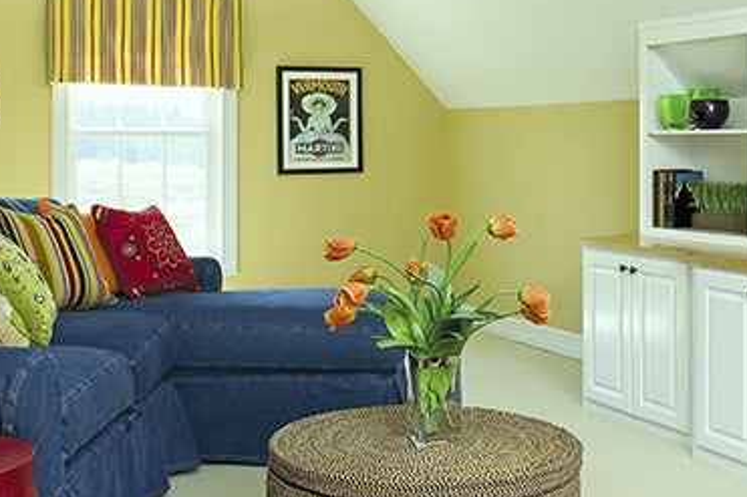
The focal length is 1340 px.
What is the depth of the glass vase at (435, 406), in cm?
298.0
